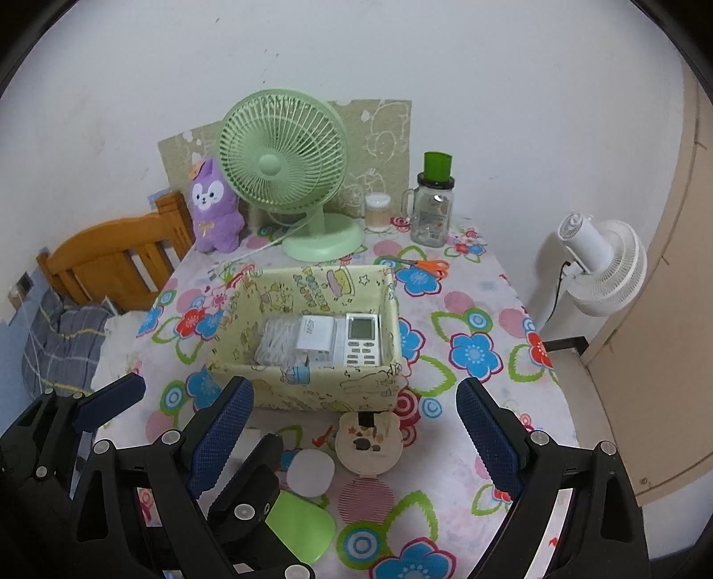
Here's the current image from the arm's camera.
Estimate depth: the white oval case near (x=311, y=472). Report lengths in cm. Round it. about 24 centimeters
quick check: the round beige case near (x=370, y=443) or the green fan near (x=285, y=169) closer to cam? the round beige case
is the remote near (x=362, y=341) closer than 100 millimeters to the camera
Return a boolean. false
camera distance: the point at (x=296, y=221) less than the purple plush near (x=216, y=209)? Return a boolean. false
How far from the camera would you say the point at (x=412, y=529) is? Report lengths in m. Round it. about 0.20 meters
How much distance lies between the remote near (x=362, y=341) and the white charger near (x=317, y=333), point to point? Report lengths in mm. about 58 millimeters
